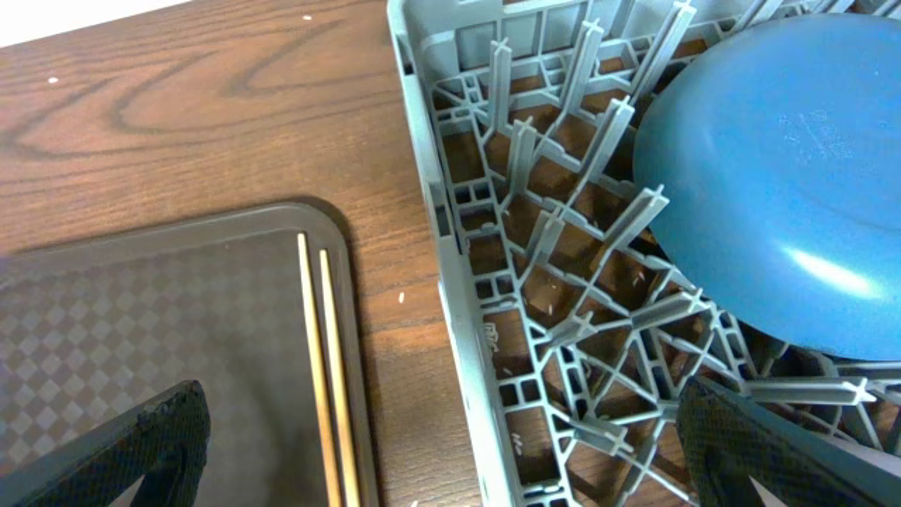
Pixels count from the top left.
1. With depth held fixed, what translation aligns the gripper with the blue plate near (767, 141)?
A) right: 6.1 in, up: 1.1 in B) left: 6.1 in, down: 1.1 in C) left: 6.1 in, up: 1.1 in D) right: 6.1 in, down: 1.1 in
A
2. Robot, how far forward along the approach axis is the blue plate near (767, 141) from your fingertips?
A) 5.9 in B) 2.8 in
A
